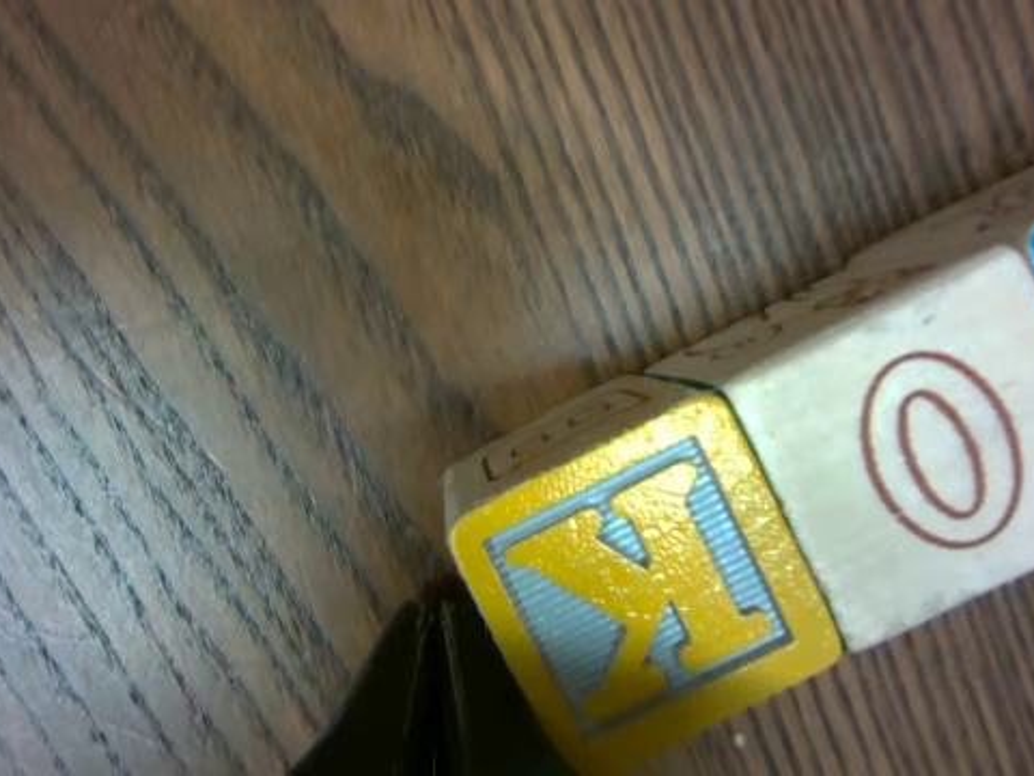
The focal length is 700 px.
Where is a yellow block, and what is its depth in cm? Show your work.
Position in the image: (632, 561)
Opposite edges: (506, 661), (783, 520)
Size in pixels = √((783 - 506)² + (661 - 520)²) = 311 px
Physical size ≈ 3.2 cm
Depth = focal length · physical size / size in pixels = 700 · 3.2 / 311 = 7.2 cm
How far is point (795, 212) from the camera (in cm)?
9.4
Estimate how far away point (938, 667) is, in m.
0.097
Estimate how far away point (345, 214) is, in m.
0.095
